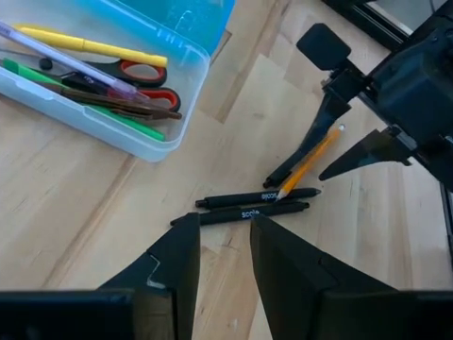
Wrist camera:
gripper move toward the yellow stick near 97,46 - left by 9.6 centimeters / up by 6.8 centimeters / forward by 18.3 centimeters
